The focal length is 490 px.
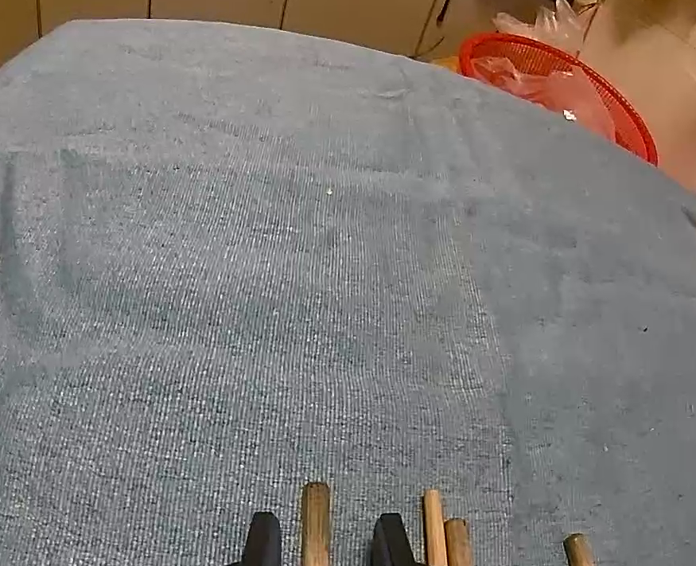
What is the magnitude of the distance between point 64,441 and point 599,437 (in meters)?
0.190

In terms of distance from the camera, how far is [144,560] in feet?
0.332

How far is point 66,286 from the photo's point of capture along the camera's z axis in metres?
0.153

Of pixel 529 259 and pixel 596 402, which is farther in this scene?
pixel 529 259

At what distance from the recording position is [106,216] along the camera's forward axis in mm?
180

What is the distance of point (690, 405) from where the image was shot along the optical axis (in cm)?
20.2

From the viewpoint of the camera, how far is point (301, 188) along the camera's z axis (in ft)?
0.718

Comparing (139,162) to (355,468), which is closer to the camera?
(355,468)

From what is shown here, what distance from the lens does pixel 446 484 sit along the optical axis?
0.139 m

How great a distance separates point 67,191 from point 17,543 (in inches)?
5.73

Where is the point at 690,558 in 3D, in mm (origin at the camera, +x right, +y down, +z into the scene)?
(147, 102, 143)

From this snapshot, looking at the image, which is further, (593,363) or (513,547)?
(593,363)

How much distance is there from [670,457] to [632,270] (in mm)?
126

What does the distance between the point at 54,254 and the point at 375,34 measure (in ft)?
4.138

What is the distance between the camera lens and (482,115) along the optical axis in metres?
0.342

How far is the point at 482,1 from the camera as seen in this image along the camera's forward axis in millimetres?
1113

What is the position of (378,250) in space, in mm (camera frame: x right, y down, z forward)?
(12, -14, 203)
